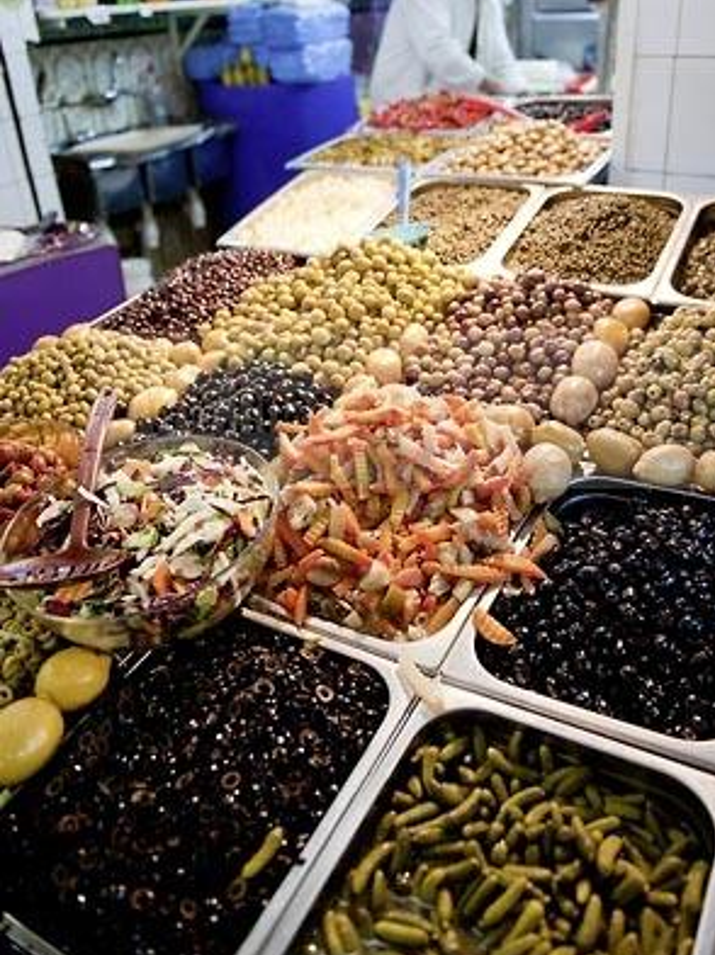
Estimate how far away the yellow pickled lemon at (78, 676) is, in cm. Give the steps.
Endpoints: (35, 679), (109, 679)
Real span ≈ 12.1 cm
Span in the image = 109 - 35 = 74 px
Focal length ≈ 860 px
Depth = focal length * real span / span in the image = 860 * 12.1 / 74 = 140.6 cm
